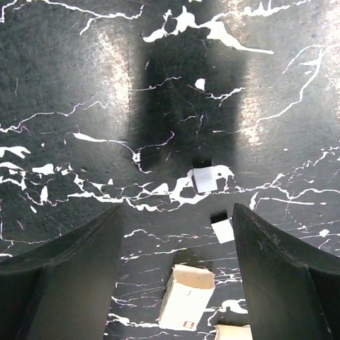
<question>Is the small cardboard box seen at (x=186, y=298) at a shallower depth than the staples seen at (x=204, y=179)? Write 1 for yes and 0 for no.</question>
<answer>0</answer>
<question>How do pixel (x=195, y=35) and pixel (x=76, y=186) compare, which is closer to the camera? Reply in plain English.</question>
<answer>Pixel (x=195, y=35).</answer>
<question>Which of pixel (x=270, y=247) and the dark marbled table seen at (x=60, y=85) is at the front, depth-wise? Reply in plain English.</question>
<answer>Pixel (x=270, y=247) is the nearer one.</answer>
